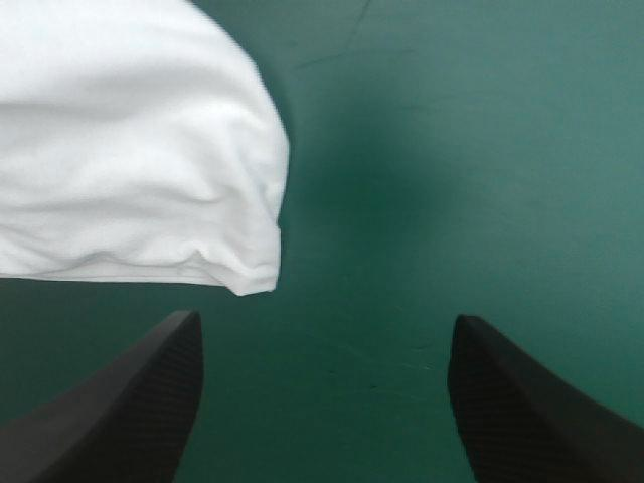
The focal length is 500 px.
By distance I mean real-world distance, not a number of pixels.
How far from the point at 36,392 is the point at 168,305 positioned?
0.266 ft

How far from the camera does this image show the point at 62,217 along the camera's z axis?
212mm

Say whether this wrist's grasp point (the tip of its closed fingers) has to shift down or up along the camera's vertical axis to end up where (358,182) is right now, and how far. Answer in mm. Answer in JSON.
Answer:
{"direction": "up", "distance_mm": 47}

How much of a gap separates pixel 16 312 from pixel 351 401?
158 millimetres

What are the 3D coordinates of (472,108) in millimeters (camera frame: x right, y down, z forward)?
(59, -43, 194)

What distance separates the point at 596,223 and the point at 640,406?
0.08 m

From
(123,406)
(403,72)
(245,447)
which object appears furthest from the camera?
(245,447)

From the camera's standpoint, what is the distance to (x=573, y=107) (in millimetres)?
192

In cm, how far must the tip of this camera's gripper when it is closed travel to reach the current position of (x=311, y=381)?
11.1

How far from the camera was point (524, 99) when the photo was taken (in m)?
0.19

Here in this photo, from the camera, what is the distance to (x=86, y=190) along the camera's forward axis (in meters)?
0.21

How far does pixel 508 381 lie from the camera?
0.294 ft

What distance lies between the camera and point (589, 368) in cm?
21.2

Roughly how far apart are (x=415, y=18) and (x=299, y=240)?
9.9 centimetres

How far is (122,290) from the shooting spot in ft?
0.73

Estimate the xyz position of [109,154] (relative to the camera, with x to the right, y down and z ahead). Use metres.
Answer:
(-0.086, -0.026, 0.204)

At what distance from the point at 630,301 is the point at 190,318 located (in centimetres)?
18.1

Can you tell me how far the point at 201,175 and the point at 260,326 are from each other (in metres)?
0.07

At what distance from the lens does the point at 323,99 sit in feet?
0.65

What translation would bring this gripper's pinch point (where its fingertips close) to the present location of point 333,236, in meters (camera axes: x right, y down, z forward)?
(0.004, -0.024, 0.087)

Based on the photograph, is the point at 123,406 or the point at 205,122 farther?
the point at 205,122

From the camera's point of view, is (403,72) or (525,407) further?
(403,72)

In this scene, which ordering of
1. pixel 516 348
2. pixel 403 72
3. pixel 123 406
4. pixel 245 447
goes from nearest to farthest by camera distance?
pixel 123 406 < pixel 516 348 < pixel 403 72 < pixel 245 447

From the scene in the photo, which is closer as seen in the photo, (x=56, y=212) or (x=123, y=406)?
(x=123, y=406)

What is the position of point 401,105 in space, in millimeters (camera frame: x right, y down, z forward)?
(32, -45, 196)

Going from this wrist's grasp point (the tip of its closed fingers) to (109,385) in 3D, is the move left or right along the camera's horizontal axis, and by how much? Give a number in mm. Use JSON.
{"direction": "left", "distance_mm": 37}

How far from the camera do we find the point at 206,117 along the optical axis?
0.20 m
